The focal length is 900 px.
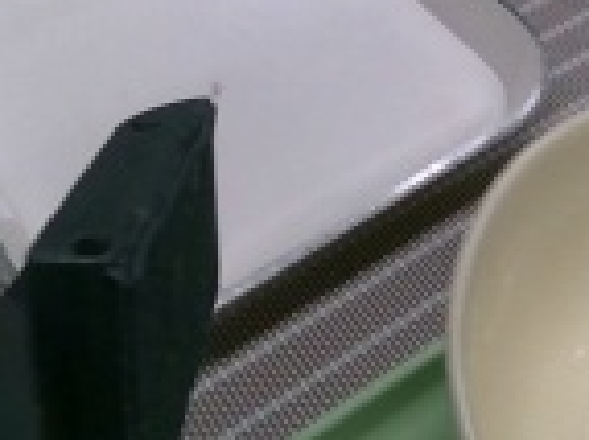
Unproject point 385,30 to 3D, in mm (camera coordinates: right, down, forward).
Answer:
(28, -58, 267)

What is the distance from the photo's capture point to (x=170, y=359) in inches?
3.30

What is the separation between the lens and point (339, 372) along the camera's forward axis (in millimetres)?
208

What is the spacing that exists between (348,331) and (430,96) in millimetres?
76

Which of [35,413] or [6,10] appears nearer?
[35,413]

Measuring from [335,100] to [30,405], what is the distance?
0.195m

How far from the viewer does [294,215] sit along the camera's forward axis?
0.755ft

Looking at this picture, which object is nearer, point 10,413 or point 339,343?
point 10,413

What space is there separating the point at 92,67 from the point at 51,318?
19.7 cm

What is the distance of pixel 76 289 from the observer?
73 millimetres

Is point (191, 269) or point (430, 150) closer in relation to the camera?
point (191, 269)

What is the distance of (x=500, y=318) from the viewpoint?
169 mm

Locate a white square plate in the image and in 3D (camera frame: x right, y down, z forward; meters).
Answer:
(191, 34), at (-0.031, -0.056, 0.266)

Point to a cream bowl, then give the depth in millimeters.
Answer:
[582, 405], 199 millimeters

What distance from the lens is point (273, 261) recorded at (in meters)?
0.209

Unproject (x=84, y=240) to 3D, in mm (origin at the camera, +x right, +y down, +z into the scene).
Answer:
(-17, 2, 76)

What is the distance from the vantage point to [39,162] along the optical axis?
0.790ft

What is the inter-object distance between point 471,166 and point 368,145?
0.028m

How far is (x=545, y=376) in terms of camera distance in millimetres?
194
